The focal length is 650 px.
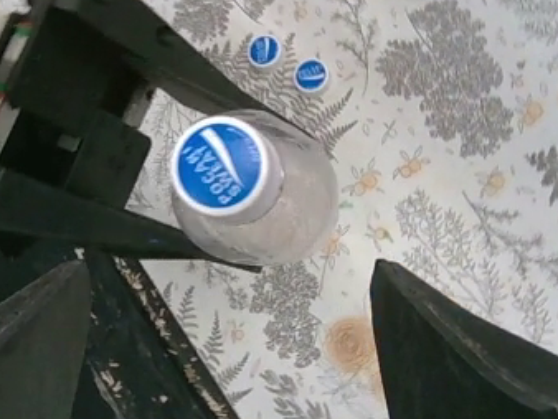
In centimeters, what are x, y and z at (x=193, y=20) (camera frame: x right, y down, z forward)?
(-7.7, -17.0, 57.5)

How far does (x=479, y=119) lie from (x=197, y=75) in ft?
0.995

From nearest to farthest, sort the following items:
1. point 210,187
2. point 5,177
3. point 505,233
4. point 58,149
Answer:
point 210,187 < point 5,177 < point 58,149 < point 505,233

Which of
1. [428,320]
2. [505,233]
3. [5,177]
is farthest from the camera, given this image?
[505,233]

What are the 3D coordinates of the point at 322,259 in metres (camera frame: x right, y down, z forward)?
(0.034, 0.040, 0.519)

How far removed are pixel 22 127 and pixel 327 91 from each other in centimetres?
32.5

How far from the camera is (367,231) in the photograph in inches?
20.18

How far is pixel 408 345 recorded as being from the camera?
0.390ft

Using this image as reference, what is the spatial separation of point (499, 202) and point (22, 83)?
0.367 m

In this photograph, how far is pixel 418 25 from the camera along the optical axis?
52.2 cm

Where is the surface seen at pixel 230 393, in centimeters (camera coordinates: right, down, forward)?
(-4.0, 14.8, 52.4)

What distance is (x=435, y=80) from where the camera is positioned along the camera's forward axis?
513 mm

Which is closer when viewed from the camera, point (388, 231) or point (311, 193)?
point (311, 193)

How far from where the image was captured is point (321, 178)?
0.787ft

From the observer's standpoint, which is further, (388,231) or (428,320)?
(388,231)

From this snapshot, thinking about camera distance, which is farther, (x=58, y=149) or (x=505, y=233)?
(x=505, y=233)

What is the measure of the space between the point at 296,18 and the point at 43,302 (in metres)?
0.477

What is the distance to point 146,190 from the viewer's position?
1.856ft

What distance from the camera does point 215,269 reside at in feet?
1.778

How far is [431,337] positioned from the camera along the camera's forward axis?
10.5 cm

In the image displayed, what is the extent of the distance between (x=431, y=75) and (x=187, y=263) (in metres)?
0.251

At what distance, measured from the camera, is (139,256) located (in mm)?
282

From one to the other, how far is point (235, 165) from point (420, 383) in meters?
0.090
